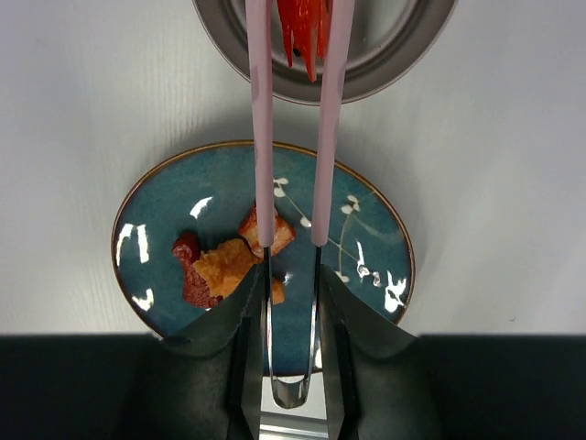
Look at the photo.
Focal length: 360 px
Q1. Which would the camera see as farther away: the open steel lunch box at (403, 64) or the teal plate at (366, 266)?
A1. the teal plate

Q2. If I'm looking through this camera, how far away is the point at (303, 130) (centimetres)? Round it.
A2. 22 cm

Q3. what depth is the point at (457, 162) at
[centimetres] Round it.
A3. 23 cm

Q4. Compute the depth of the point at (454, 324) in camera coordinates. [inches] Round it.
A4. 12 in

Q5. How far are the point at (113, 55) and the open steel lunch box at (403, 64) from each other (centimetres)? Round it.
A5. 16 cm

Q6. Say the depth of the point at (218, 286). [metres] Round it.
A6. 0.24 m

